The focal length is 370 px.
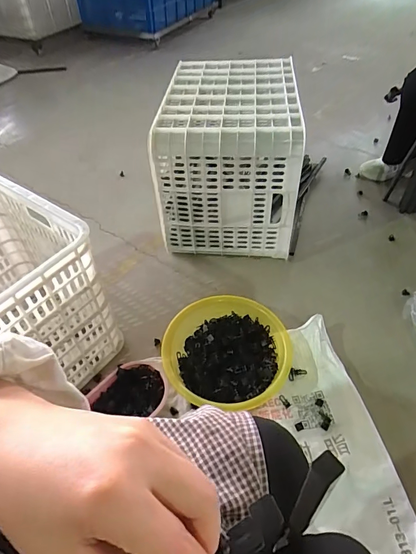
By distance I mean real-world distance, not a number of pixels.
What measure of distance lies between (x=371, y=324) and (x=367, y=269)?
20.8 cm

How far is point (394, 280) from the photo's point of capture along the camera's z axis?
1132mm

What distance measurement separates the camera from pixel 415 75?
3.964ft

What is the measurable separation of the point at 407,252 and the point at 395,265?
0.265 feet

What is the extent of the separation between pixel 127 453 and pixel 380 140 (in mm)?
2004

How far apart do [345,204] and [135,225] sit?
0.916 m

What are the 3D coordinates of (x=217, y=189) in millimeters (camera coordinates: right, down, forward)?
(25, -240, 1015)

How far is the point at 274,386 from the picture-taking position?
0.820 m

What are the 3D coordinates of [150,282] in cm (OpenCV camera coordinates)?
(-17.7, 1.7, 114.0)

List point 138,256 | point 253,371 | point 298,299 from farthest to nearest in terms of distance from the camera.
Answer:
point 138,256, point 298,299, point 253,371

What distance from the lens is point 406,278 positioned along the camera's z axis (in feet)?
3.708

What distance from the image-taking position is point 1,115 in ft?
6.396

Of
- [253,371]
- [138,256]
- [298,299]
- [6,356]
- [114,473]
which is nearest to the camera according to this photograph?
[114,473]

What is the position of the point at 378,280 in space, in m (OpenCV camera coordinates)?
(0.527, 0.011, 1.140)

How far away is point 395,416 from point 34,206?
3.094ft

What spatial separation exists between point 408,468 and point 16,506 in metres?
0.833

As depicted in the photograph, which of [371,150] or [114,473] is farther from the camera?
[371,150]

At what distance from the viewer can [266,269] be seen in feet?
3.825

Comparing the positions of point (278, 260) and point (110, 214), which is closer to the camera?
point (278, 260)

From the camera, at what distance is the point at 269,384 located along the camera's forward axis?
831 millimetres

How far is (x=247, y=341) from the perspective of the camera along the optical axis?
91.0 centimetres

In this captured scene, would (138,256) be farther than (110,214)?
No

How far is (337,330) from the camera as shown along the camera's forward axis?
41.03 inches
